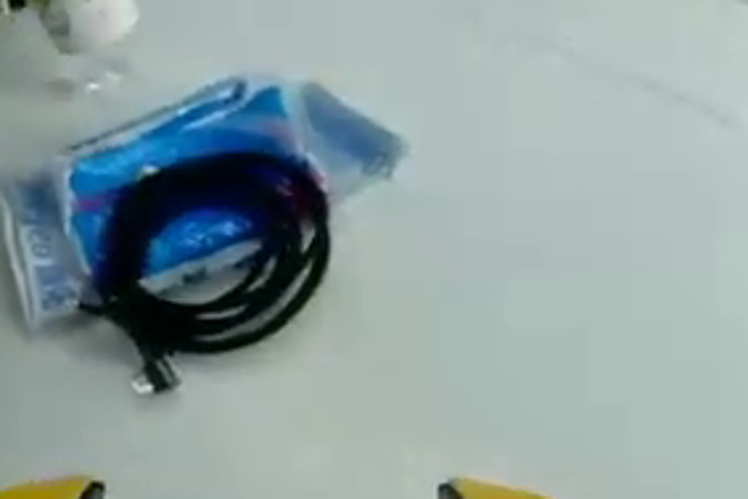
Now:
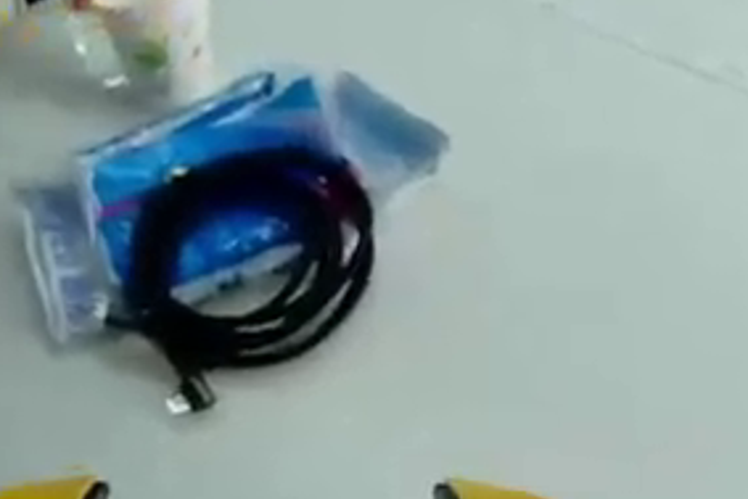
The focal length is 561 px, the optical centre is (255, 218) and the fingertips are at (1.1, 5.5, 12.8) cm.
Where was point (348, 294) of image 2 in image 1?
[304, 286]
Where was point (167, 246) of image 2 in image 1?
[137, 240]
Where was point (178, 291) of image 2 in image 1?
[146, 281]
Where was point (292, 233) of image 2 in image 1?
[254, 230]
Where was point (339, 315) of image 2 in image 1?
[296, 305]
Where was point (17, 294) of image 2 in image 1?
out of view
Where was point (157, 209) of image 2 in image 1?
[129, 205]
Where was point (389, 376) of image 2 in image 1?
[344, 364]
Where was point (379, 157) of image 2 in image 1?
[338, 160]
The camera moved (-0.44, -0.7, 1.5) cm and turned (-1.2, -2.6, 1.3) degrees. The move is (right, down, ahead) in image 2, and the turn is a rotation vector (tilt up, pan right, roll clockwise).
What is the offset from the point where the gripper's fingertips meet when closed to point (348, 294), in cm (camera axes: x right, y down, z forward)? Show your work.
In image 1: (304, 286)
Lens distortion: small
Without the rotation = (304, 286) rotated by (1.2, 2.6, -1.3) degrees = (331, 273)
Disparity in y = 273 − 294 = -21 px
Pixels from centre = 273 − 218 = 55 px
Depth = (focal length × move down − pixels from centre × move ahead) ÷ disparity = (561 × (-0.7) − 55 × 1.5) ÷ (-21) = (-392.7 − 82.5) ÷ (-21) = -475.2 ÷ (-21) = 22.6 cm
Right of the camera = (x − centre x) × depth ÷ focal length = (348 − 255) × 22.6 ÷ 561 = 3.7 cm
Down from the camera = (y − centre y) × depth ÷ focal length = (294 − 218) × 22.6 ÷ 561 = 3.1 cm
Offset = (right, down, depth) − fingertips = (3.7, 3.1, 22.6) − (1.1, 5.5, 12.8) = (2.6, -2.4, 9.8) cm
Between the fingers? no
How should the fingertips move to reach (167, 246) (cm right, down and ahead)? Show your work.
In image 1: (137, 240)
Lens distortion: small
Without the rotation = (137, 240) rotated by (1.2, 2.6, -1.3) degrees = (164, 230)
Disparity in y = 230 − 246 = -16 px
Pixels from centre = 230 − 218 = 12 px
Depth = (focal length × move down − pixels from centre × move ahead) ÷ disparity = (561 × (-0.7) − 12 × 1.5) ÷ (-16) = (-392.7 − 18) ÷ (-16) = -410.7 ÷ (-16) = 25.7 cm
Right of the camera = (x − centre x) × depth ÷ focal length = (167 − 255) × 25.7 ÷ 561 = -4.0 cm
Down from the camera = (y − centre y) × depth ÷ focal length = (246 − 218) × 25.7 ÷ 561 = 1.3 cm
Offset = (right, down, depth) − fingertips = (-4.0, 1.3, 25.7) − (1.1, 5.5, 12.8) = (-5.1, -4.2, 12.9) cm
Between the fingers? no
